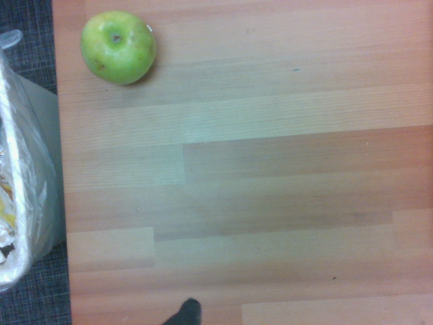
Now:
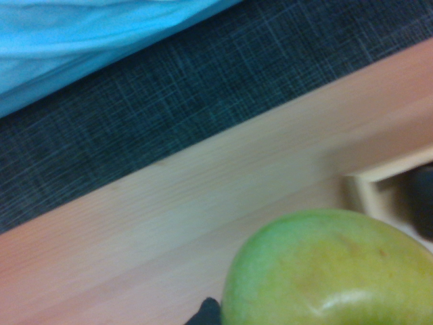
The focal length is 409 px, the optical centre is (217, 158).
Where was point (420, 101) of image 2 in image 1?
out of view
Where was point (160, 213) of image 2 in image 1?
out of view
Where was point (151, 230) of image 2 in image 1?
out of view
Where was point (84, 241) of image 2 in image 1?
out of view
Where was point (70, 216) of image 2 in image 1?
out of view
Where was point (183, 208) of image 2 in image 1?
out of view
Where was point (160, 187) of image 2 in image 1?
out of view
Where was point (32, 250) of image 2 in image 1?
out of view
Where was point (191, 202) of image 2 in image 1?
out of view
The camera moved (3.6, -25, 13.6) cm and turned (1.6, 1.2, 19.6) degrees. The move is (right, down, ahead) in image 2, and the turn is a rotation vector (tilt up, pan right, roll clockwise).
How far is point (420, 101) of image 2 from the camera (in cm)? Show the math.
Match in image 1: out of view, so can't triangulate
Depth by eye ≈ 30.9 cm
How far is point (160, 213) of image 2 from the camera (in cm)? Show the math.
Match in image 1: out of view, so can't triangulate
Depth by eye ≈ 31.6 cm
